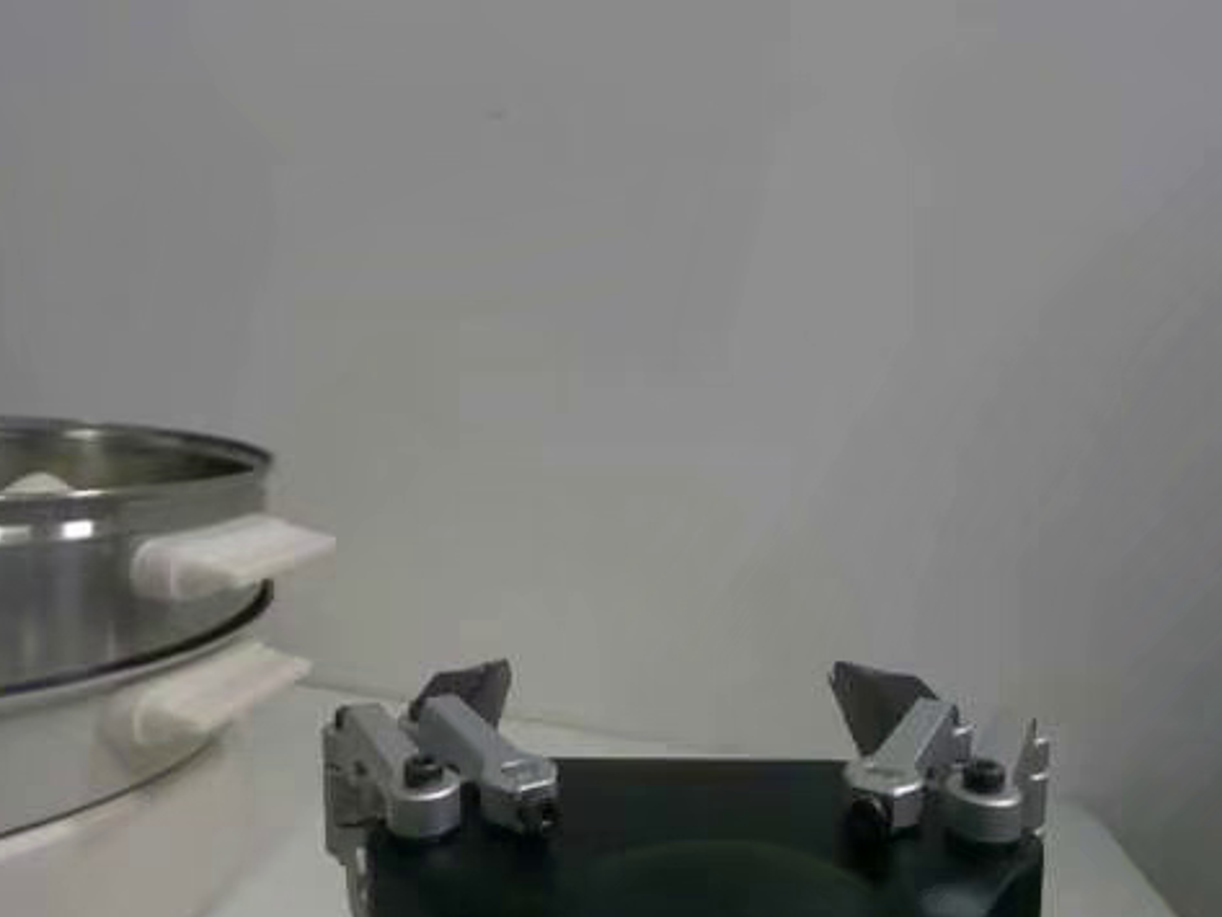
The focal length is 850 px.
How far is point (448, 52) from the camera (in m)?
0.633
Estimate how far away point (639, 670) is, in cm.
66.1
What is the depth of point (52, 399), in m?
0.719
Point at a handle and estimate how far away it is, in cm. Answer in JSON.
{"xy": [215, 559], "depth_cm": 33.9}
